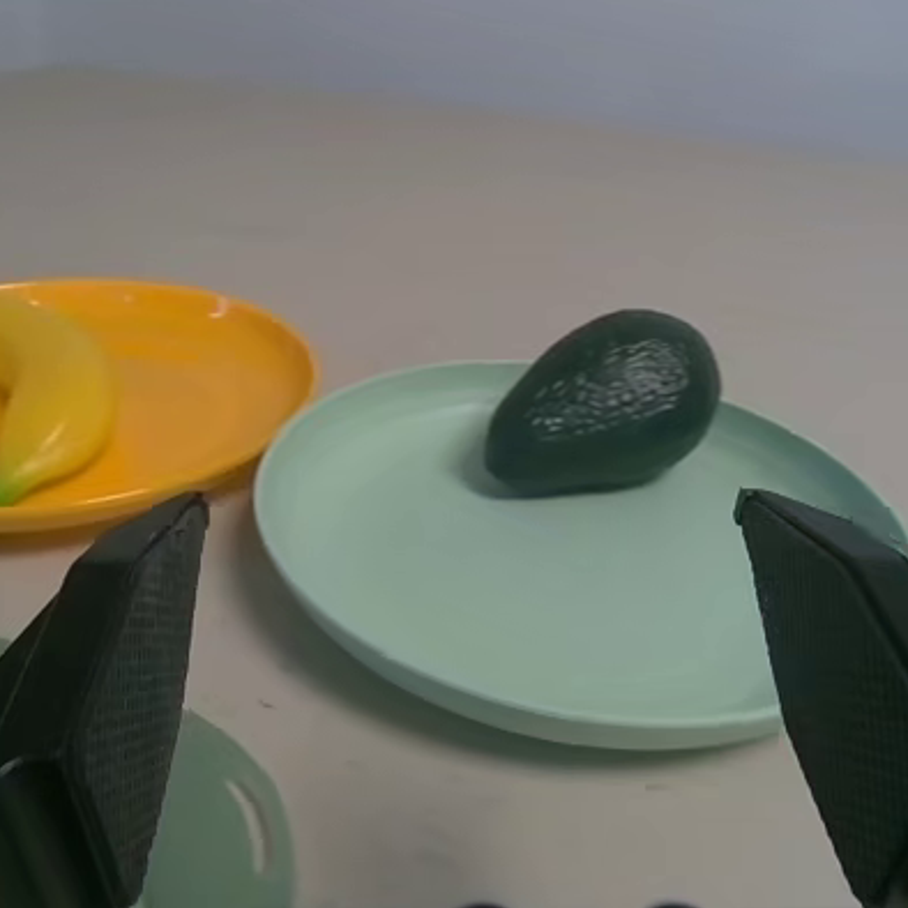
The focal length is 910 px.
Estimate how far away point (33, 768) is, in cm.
7.9
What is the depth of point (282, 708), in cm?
22.7
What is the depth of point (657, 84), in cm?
82.6
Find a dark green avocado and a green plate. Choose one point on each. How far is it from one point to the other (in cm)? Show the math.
Dark green avocado: pixel (611, 406), depth ≈ 27.5 cm
Green plate: pixel (591, 621), depth ≈ 25.1 cm
Difference across the image ≈ 6.2 cm
Depth difference = 27.5 − 25.1 = 2.4 cm
Total distance = √(difference across the image² + depth difference²) = √(6.2² + 2.4²) = 6.6 cm
